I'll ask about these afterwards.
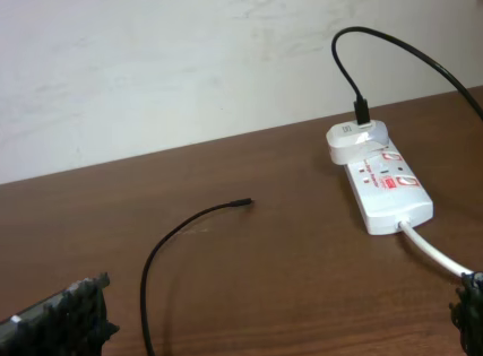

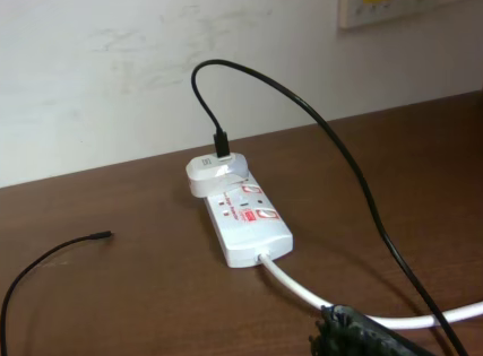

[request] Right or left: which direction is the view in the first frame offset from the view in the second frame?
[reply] left
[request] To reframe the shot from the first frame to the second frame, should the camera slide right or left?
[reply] right
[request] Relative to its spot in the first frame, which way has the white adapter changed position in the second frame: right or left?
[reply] left
